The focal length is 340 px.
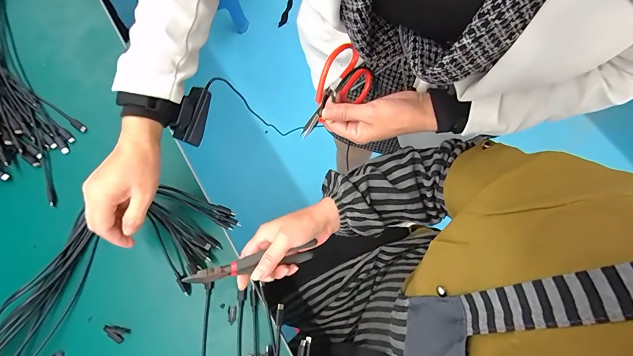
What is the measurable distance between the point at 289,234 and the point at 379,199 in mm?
125

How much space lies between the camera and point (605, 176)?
0.254 metres

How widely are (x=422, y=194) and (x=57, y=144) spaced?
0.548 meters

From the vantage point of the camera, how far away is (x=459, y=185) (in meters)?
0.383

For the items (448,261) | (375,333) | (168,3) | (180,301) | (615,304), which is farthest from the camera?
(375,333)

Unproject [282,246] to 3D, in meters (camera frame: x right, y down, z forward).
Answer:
(-0.038, 0.078, 0.382)

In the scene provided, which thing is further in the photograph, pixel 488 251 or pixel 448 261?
pixel 448 261

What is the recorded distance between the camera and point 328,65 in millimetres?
405

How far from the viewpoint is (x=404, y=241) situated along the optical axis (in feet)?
1.875

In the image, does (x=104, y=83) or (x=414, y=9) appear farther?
(x=104, y=83)

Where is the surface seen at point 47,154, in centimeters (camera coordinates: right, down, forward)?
(-41.0, -3.6, 51.2)

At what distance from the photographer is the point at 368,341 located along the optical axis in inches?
20.55

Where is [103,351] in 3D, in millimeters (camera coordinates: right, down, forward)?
(-274, 223, 431)

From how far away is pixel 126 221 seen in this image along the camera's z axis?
1.226 feet

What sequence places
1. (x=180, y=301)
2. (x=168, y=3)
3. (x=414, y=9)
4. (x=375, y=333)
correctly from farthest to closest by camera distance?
(x=375, y=333) > (x=180, y=301) > (x=168, y=3) > (x=414, y=9)

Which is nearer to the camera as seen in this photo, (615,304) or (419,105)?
(615,304)

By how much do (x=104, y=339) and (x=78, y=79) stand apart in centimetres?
40.4

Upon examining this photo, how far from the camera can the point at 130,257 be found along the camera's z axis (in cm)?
46.5

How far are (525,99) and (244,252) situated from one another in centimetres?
36.0

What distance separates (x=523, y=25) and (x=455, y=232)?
18.8cm

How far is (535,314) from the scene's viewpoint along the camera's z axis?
0.256 metres

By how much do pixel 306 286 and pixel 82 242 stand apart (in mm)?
351

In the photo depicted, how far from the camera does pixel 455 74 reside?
0.270 m
